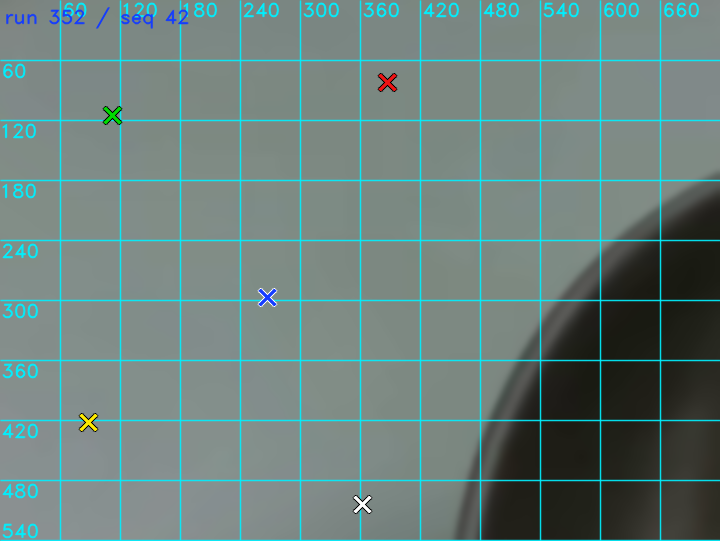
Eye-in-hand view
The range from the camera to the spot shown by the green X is 36 centimeters.
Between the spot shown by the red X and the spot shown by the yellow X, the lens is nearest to the spot shown by the yellow X.
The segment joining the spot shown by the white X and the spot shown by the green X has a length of 11 centimeters.
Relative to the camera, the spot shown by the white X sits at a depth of 30 centimeters.
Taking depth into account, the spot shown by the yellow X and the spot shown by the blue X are 5 centimeters apart.
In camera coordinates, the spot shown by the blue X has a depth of 33 centimeters.
